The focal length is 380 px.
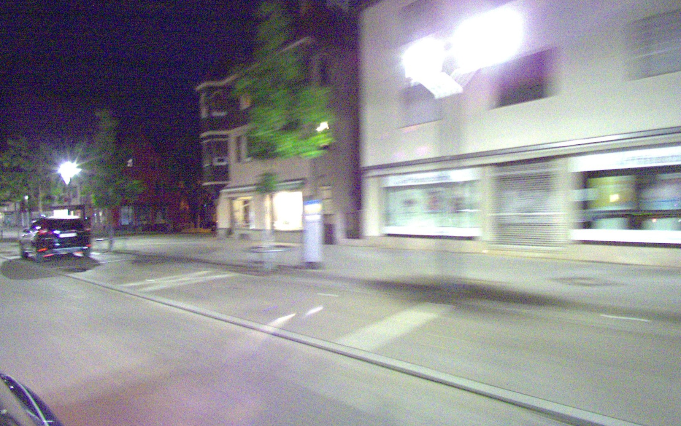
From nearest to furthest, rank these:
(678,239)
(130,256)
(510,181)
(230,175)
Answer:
(678,239) → (510,181) → (130,256) → (230,175)

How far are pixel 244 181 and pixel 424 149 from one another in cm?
1204

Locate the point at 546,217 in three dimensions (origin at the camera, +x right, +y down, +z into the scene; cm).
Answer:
(652, 15, 1207)

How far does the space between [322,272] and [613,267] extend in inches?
262

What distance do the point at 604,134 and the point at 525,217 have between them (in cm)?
354

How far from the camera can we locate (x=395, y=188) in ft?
48.8

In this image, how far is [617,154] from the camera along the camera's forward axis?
946cm

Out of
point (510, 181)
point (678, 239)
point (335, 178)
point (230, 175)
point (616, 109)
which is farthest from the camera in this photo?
point (230, 175)

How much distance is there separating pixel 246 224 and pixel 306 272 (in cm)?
1841

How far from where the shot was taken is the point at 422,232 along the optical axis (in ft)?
44.1

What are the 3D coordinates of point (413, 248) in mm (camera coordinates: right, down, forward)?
(2644, 1223, 13688)

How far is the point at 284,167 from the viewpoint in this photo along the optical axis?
19091 mm

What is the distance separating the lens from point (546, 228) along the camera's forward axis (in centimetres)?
1082

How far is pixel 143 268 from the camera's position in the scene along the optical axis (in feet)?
36.6

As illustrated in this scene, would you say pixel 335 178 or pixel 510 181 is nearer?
pixel 510 181

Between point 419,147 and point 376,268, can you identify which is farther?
point 419,147

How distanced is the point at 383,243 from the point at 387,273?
19.0 feet

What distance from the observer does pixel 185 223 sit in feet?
174

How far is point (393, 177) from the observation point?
46.9 ft

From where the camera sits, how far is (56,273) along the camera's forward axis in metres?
11.1

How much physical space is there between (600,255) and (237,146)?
18357 mm

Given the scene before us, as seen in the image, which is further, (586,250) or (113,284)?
(586,250)

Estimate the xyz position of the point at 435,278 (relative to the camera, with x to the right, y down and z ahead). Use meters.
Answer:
(2.02, 1.35, 8.14)
